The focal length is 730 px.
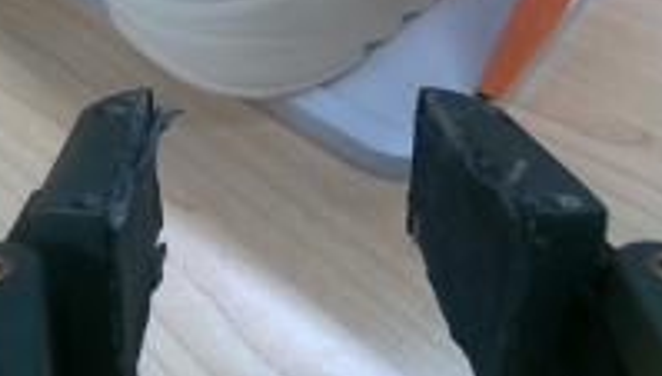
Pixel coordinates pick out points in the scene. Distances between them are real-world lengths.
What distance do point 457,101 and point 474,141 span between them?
0.056 ft

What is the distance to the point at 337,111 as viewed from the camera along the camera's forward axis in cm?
20.7

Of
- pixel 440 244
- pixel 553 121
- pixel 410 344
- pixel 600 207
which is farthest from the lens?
pixel 553 121

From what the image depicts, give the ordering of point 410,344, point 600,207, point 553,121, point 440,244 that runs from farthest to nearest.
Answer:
point 553,121 > point 410,344 > point 440,244 > point 600,207

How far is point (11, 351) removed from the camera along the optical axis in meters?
0.059

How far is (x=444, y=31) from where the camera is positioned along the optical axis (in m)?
0.221

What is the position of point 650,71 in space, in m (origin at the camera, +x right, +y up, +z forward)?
(0.092, 0.035, 0.223)

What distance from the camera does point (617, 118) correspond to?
216 mm

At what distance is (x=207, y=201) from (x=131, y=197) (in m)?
0.131

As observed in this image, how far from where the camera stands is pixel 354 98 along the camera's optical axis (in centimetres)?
21.1

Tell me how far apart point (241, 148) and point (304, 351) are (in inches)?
2.51

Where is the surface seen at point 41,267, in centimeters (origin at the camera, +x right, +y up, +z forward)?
(-2.9, -0.8, 7.0)

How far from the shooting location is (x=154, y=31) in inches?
7.31

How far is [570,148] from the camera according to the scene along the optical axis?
0.212m

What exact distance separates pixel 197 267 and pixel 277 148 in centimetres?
4.3

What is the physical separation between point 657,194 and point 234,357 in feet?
0.386

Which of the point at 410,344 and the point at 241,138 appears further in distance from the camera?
the point at 241,138

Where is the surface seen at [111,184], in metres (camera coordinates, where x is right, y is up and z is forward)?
(-0.024, 0.000, 0.077)

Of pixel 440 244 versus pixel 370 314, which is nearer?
pixel 440 244

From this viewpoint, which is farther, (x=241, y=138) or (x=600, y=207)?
(x=241, y=138)

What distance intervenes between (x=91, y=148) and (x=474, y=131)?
48 mm

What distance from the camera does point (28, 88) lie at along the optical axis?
0.764 feet

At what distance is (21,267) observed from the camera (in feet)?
0.225
